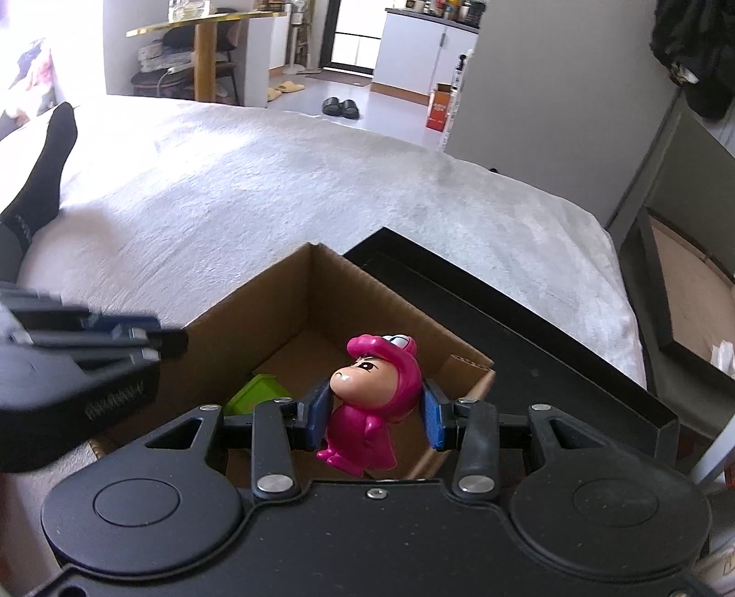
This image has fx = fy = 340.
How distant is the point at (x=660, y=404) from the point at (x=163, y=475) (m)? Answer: 0.413 m.
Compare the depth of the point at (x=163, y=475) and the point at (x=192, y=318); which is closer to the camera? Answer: The point at (x=163, y=475).
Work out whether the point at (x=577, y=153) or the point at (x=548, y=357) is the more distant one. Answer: The point at (x=577, y=153).
